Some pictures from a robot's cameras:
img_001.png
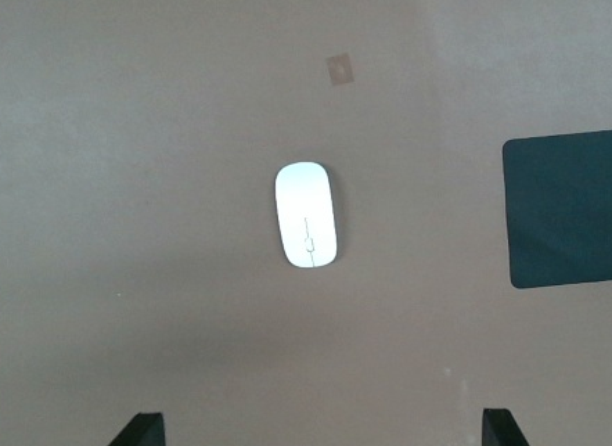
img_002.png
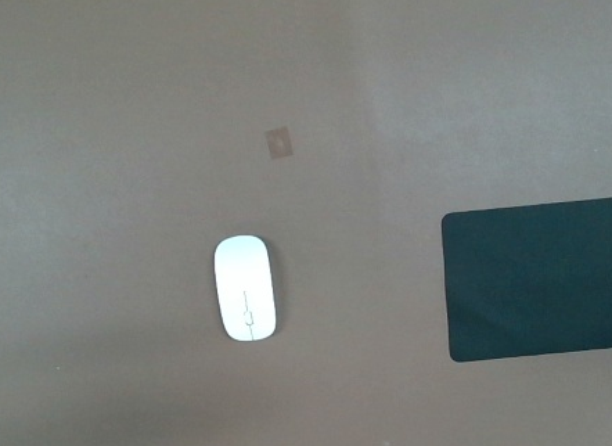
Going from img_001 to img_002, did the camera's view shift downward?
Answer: No.
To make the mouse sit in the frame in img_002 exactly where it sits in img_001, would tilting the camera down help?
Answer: Yes.
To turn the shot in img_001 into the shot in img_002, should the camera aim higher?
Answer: Yes.
